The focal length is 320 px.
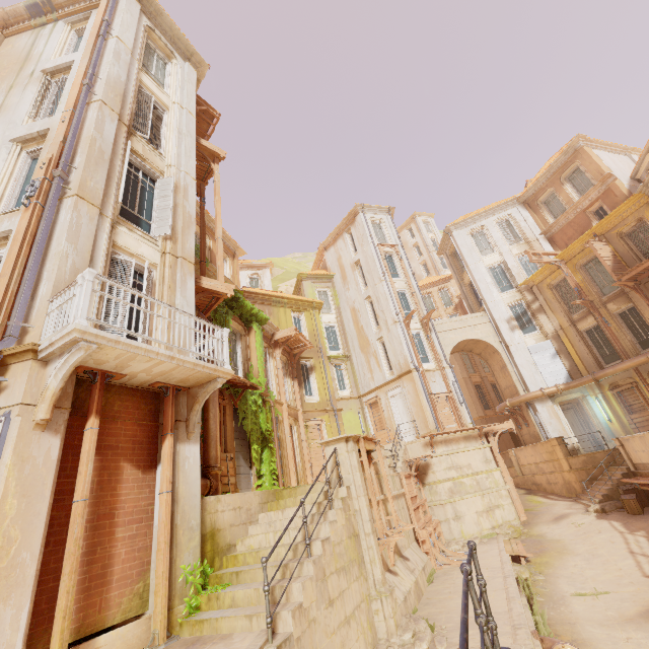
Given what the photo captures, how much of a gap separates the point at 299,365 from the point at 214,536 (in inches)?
603

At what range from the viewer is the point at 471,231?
29281mm

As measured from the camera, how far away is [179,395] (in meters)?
7.37

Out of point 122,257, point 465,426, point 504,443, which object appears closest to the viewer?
point 122,257

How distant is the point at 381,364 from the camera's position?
979 inches

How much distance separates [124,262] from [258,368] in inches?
352

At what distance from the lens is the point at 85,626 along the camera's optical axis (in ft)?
15.9

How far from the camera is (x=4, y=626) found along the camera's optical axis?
3.92 metres

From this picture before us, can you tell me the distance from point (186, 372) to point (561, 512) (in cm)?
2005

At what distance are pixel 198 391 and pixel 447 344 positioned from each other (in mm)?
21868

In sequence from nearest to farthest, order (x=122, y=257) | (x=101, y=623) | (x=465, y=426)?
(x=101, y=623) → (x=122, y=257) → (x=465, y=426)

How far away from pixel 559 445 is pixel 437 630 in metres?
16.6

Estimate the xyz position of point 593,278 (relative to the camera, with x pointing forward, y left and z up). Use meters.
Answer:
(21.59, -17.92, 3.07)

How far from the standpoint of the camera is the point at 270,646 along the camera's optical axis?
445 centimetres

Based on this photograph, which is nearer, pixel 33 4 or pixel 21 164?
pixel 21 164

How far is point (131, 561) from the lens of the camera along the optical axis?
18.6 feet

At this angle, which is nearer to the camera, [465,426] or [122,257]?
[122,257]

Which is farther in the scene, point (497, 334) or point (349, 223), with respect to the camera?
point (349, 223)

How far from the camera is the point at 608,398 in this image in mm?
20516

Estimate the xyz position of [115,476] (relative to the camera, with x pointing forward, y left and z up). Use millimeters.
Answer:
(5945, 3837, -2778)

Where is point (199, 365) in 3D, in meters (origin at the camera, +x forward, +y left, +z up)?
(6.71, 2.59, -0.85)

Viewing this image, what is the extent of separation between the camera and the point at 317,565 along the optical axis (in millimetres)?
5988

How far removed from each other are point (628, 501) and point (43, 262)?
21.9 meters
